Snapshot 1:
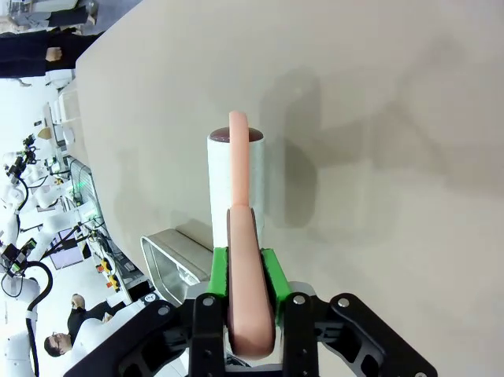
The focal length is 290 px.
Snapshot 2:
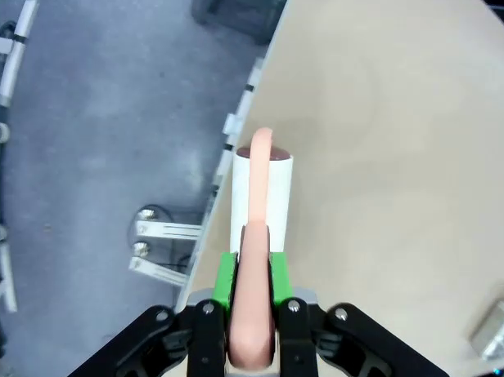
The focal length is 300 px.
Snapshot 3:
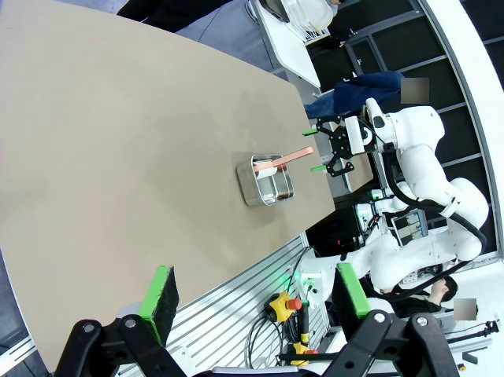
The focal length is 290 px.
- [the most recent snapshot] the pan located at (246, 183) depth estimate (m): 0.670
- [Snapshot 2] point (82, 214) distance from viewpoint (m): 1.121
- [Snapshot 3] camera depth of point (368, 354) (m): 0.081
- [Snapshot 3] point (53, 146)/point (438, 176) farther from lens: point (438, 176)
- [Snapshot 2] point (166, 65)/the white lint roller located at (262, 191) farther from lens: point (166, 65)
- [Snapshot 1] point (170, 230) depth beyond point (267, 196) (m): 0.173
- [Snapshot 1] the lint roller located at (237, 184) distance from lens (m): 0.178
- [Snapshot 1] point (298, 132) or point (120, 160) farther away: point (120, 160)
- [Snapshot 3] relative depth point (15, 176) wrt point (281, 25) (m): -1.108
